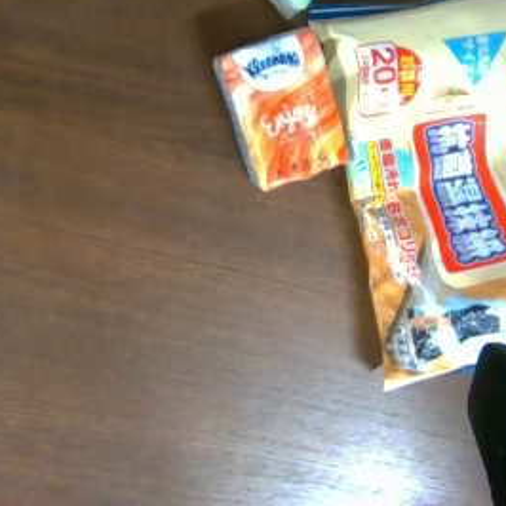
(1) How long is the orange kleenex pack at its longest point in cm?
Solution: About 7.5 cm
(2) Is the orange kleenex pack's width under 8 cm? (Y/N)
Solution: Y
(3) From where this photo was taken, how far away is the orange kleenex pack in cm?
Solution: About 31.9 cm
